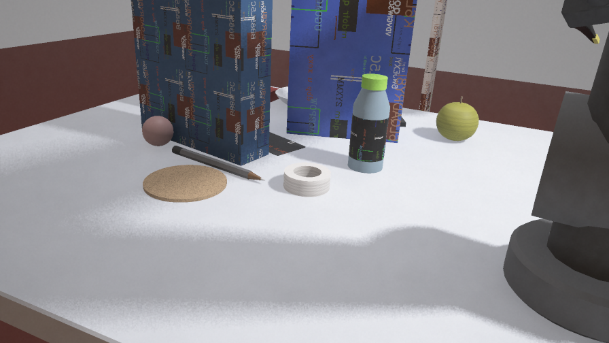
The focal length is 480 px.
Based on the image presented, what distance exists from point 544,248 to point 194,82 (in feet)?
1.405

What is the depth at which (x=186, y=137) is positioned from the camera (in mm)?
641

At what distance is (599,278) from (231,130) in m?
0.404

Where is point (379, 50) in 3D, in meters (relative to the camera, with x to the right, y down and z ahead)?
(0.102, -0.164, 0.655)

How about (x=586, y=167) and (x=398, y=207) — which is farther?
(x=398, y=207)

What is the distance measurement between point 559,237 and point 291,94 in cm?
41.8

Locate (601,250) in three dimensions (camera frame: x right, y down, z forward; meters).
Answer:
(0.211, 0.056, 0.343)

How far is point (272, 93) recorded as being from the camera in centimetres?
86.9

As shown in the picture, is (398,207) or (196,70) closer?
(398,207)

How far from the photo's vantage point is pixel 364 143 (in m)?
0.581

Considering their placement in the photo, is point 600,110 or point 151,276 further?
point 151,276

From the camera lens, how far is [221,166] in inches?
22.64

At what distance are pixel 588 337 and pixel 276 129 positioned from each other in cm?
49.3

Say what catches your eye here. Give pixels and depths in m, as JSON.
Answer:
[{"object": "ball", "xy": [158, 131], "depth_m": 0.619}, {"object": "coaster", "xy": [185, 183], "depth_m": 0.533}, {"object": "bottle", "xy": [369, 125], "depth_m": 0.571}]

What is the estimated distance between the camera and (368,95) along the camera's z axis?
56.5 centimetres

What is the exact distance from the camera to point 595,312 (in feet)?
1.088

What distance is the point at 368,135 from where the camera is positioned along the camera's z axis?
1.889ft

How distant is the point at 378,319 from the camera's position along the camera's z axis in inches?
13.80
